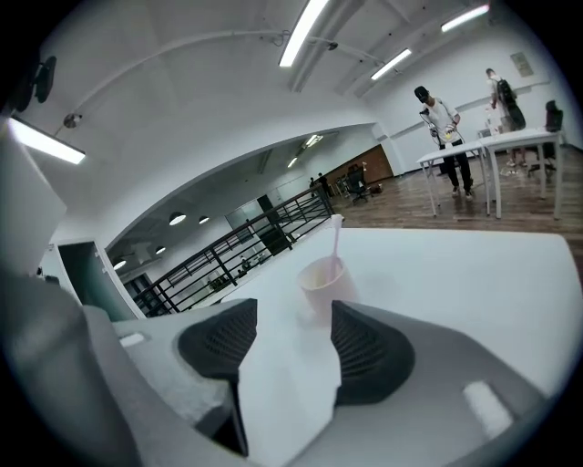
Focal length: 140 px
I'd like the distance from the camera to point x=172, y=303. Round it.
188 cm
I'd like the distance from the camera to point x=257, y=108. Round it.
219 cm
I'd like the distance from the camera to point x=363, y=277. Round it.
28 cm
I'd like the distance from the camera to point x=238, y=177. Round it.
549 cm
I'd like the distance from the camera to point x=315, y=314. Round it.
25 cm
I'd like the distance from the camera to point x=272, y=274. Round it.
51 cm
